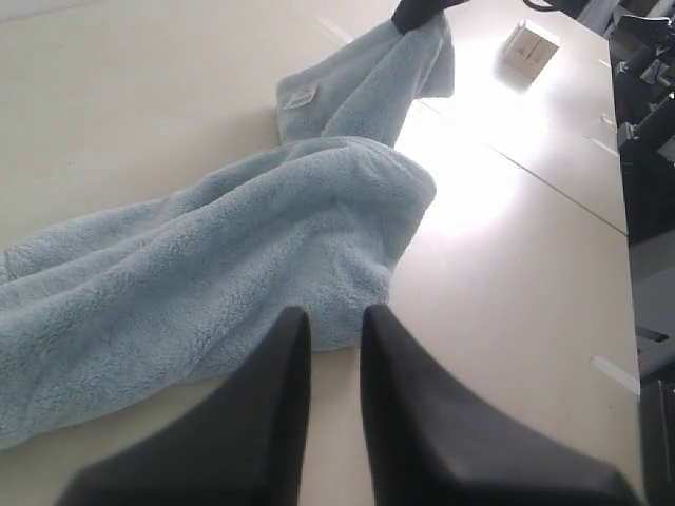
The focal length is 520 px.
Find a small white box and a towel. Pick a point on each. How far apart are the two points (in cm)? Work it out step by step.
Small white box: at (529, 44), depth ≈ 104.1 cm
Towel: at (212, 265), depth ≈ 31.0 cm
Gap across the image ≈ 60.2 cm
Depth gap = 104.1 − 31.0 = 73.1 cm
Total distance = √(gap across the image² + depth gap²) = √(60.2² + 73.1²) = 94.7 cm
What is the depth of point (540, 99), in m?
0.973
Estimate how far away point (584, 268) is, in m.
0.605
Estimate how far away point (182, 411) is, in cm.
30.1
